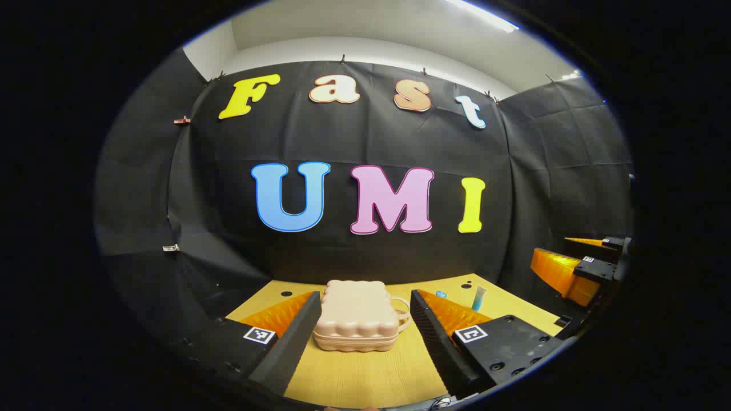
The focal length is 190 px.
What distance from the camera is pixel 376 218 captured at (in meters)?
0.76

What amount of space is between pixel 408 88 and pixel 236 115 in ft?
2.92

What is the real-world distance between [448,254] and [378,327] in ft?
2.06

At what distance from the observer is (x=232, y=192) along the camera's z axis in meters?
0.65

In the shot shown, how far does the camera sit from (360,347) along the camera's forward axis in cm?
32.8

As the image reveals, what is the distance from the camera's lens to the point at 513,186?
2.834 ft

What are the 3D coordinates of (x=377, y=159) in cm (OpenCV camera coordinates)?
(3.2, -23.7, 75.1)

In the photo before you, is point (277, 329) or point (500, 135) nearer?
point (277, 329)

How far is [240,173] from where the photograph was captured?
64.4 centimetres

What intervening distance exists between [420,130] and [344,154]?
0.39 m

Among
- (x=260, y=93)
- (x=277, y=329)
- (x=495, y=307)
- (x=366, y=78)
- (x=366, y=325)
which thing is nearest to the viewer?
(x=277, y=329)

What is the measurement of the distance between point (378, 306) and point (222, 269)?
0.78 meters

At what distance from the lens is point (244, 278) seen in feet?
2.30

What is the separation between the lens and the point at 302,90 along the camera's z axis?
668 mm

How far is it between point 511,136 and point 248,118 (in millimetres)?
1495

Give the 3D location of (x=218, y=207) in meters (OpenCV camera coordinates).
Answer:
(-0.696, -0.010, 0.642)

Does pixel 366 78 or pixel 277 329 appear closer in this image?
pixel 277 329

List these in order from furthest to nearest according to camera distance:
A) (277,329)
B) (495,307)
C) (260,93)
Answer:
(260,93)
(495,307)
(277,329)

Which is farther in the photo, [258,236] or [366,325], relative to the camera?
[258,236]

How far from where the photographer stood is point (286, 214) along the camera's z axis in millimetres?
691

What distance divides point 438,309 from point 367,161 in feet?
2.33

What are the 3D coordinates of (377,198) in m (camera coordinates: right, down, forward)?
(0.031, -0.051, 0.750)

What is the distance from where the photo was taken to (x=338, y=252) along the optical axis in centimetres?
76.2
